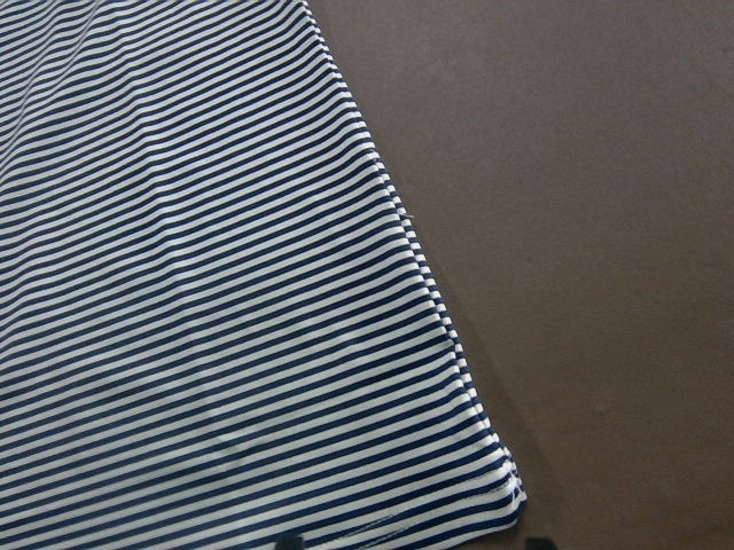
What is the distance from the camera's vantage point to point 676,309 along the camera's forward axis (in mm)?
216

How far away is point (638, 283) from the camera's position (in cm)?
22.1

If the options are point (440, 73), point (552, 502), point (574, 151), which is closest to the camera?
point (552, 502)

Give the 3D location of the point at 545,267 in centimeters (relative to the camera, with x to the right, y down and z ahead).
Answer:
(7.7, -0.3, 23.1)

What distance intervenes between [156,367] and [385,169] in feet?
0.489

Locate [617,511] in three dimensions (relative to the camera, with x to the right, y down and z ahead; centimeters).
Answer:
(9.6, 9.2, 20.4)

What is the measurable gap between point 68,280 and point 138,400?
0.080 meters

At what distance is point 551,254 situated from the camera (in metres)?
0.232

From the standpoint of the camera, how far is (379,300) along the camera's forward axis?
0.797ft

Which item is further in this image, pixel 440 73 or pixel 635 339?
pixel 440 73

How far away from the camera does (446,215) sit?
24.7 cm

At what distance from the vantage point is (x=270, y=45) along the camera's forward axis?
291mm

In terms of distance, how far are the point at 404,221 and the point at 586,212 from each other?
81mm

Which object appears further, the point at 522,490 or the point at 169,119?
the point at 169,119

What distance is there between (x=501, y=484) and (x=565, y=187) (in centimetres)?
13.0

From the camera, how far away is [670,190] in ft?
0.744

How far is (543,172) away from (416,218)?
61mm

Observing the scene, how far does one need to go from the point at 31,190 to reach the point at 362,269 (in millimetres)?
204

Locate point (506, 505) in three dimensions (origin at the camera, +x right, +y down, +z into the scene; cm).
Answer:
(5.5, 9.2, 21.0)

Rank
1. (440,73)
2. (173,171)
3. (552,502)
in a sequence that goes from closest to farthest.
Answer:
(552,502), (440,73), (173,171)

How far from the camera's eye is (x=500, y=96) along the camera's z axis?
25.4cm

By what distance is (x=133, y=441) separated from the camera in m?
0.254

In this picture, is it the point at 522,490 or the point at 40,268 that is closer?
the point at 522,490
